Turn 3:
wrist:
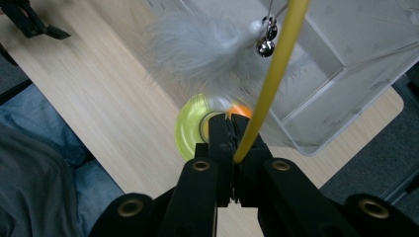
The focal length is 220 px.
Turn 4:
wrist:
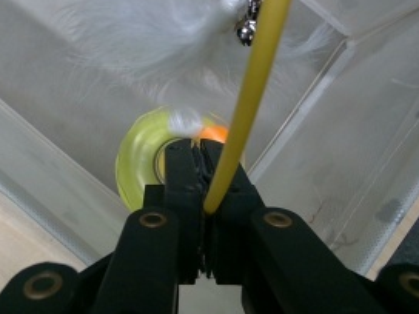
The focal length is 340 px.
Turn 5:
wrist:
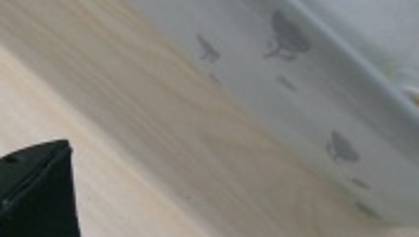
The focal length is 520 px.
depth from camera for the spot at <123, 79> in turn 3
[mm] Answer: 455 mm
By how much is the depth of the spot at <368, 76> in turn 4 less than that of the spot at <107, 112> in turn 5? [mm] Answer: 106 mm
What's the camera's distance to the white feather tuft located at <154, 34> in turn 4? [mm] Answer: 319 mm
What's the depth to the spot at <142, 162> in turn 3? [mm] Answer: 445 mm
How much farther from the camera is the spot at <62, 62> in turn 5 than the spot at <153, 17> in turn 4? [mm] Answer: 67 mm
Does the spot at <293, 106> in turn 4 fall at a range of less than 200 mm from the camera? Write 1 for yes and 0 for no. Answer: 0
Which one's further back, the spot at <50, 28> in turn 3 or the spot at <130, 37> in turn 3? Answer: the spot at <130, 37> in turn 3
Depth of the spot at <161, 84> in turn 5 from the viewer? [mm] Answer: 376 mm
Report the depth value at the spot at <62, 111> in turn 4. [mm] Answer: 310 mm
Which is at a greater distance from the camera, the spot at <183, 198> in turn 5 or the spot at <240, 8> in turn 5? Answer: the spot at <183, 198> in turn 5
